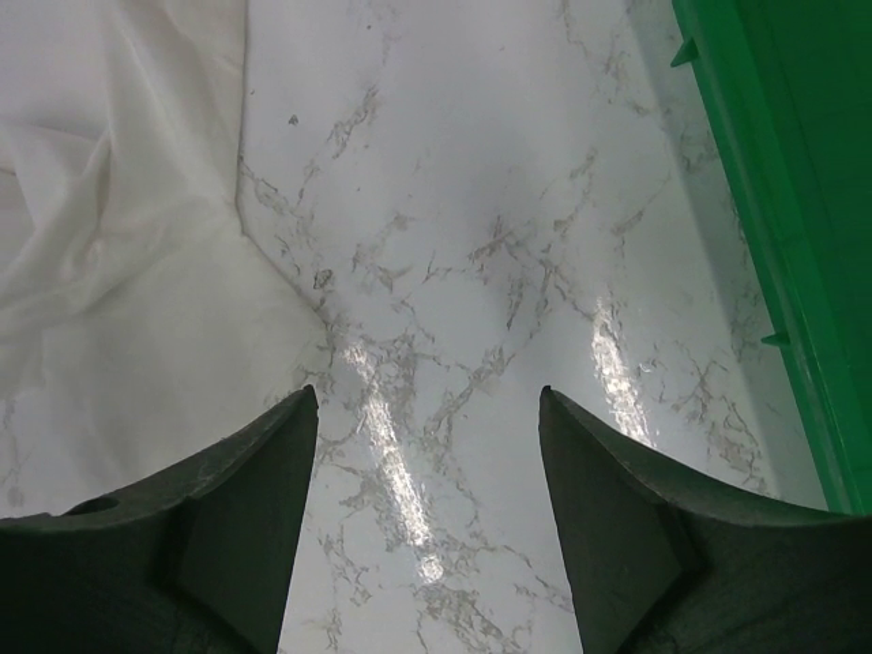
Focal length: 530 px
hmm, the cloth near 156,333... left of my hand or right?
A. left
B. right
A

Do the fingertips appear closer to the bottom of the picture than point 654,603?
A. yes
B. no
B

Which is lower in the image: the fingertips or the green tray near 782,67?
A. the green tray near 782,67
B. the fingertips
B

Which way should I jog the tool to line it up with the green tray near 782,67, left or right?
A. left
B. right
B

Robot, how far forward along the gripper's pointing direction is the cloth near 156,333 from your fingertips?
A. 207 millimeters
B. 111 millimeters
B

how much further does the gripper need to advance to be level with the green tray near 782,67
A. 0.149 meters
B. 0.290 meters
A

